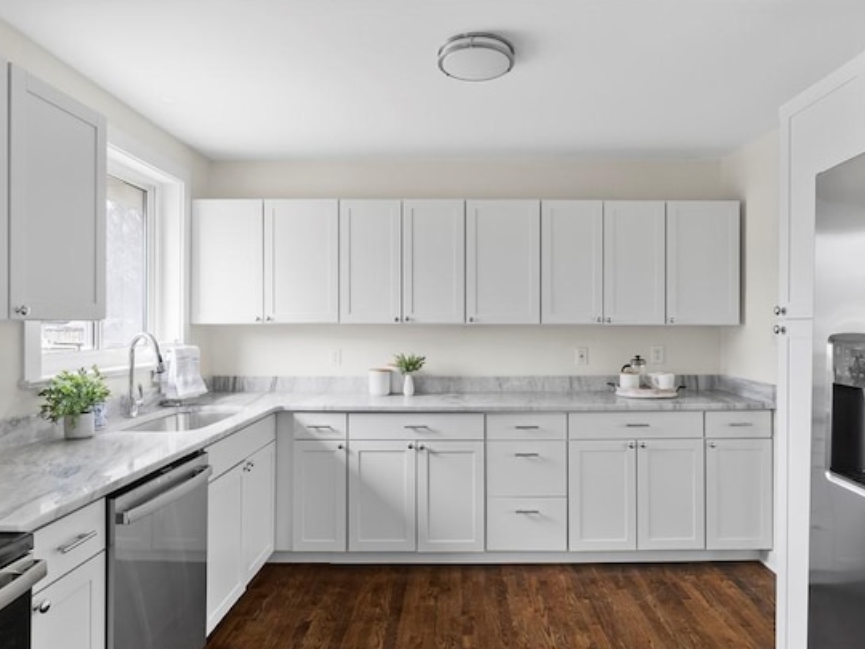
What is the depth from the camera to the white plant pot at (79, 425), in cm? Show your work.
Edge pixels: (63, 425), (95, 425)
Real size across the view ≈ 12.5 cm
Size in pixels = 95 - 63 = 32 px
Focal length ≈ 580 px
Depth = focal length · real size / size in pixels = 580 · 12.5 / 32 = 226.6 cm
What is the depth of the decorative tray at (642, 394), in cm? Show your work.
Edge pixels: (614, 392), (678, 395)
Real size across the view ≈ 38.5 cm
Size in pixels = √((678 - 614)² + (395 - 392)²) = 64 px
Depth = focal length · real size / size in pixels = 580 · 38.5 / 64 = 348.9 cm
